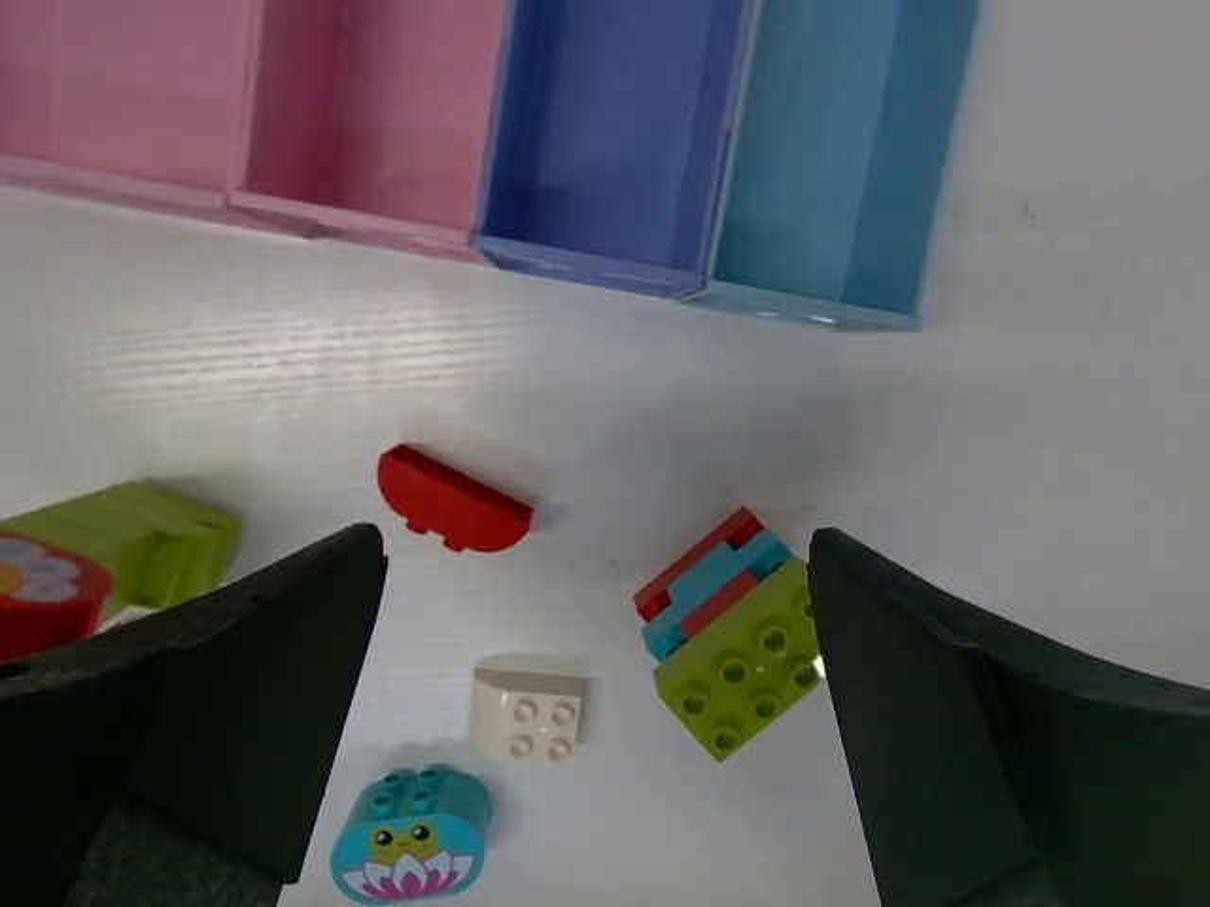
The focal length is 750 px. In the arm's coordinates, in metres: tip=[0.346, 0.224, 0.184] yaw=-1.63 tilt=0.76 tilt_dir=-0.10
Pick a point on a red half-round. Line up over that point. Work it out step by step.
Red half-round: pixel (450, 503)
Spot straight below the gripper: (596, 450)
Offset right in the picture ≈ -0.055 m
Offset up in the picture ≈ -0.016 m
Picture right, in the arm's axes = (cos(yaw), sin(yaw)) = (cos(-1.63), sin(-1.63)) = (-0.059, -0.998)
Picture up, in the arm's axes = (-sin(yaw), cos(yaw)) = (0.998, -0.059)
Move = offset right · picture right + offset up · picture up = -0.055 · (-0.059, -0.998) + (-0.016) · (0.998, -0.059) = (-0.013, 0.056) m
Target = tip + move = (0.346, 0.224) + (-0.013, 0.056) = (0.333, 0.280) m
Length of the move = √((-0.013)² + 0.056²) = 0.057 m
Lined up before moving (within 0.02 m)? 0.057 ≥ 0.02, so no
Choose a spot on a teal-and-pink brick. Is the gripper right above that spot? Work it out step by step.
Teal-and-pink brick: pixel (407, 832)
Spot straight below the gripper: (596, 450)
Offset right in the picture ≈ -0.077 m
Offset up in the picture ≈ -0.154 m
Picture right, in the arm's axes = (cos(yaw), sin(yaw)) = (cos(-1.63), sin(-1.63)) = (-0.059, -0.998)
Picture up, in the arm's axes = (-sin(yaw), cos(yaw)) = (0.998, -0.059)
Move = offset right · picture right + offset up · picture up = -0.077 · (-0.059, -0.998) + (-0.154) · (0.998, -0.059) = (-0.149, 0.086) m
Target = tip + move = (0.346, 0.224) + (-0.149, 0.086) = (0.197, 0.310) m
Length of the move = √((-0.149)² + 0.086²) = 0.172 m
Lined up (within 0.02 m)? 0.172 ≥ 0.02, so no
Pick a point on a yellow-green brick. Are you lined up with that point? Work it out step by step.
Yellow-green brick: pixel (747, 662)
Spot straight below the gripper: (596, 450)
Offset right in the picture ≈ 0.048 m
Offset up in the picture ≈ -0.056 m
Picture right, in the arm's axes = (cos(yaw), sin(yaw)) = (cos(-1.63), sin(-1.63)) = (-0.059, -0.998)
Picture up, in the arm's axes = (-sin(yaw), cos(yaw)) = (0.998, -0.059)
Move = offset right · picture right + offset up · picture up = 0.048 · (-0.059, -0.998) + (-0.056) · (0.998, -0.059) = (-0.059, -0.045) m
Target = tip + move = (0.346, 0.224) + (-0.059, -0.045) = (0.287, 0.179) m
Length of the move = √((-0.059)² + (-0.045)²) = 0.074 m
Lined up (within 0.02 m)? 0.074 ≥ 0.02, so no
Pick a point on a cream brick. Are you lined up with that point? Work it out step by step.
Cream brick: pixel (530, 707)
Spot straight below the gripper: (596, 450)
Offset right in the picture ≈ -0.027 m
Offset up in the picture ≈ -0.106 m
Picture right, in the arm's axes = (cos(yaw), sin(yaw)) = (cos(-1.63), sin(-1.63)) = (-0.059, -0.998)
Picture up, in the arm's axes = (-sin(yaw), cos(yaw)) = (0.998, -0.059)
Move = offset right · picture right + offset up · picture up = -0.027 · (-0.059, -0.998) + (-0.106) · (0.998, -0.059) = (-0.104, 0.033) m
Target = tip + move = (0.346, 0.224) + (-0.104, 0.033) = (0.242, 0.257) m
Length of the move = √((-0.104)² + 0.033²) = 0.109 m
Lined up (within 0.02 m)? 0.109 ≥ 0.02, so no
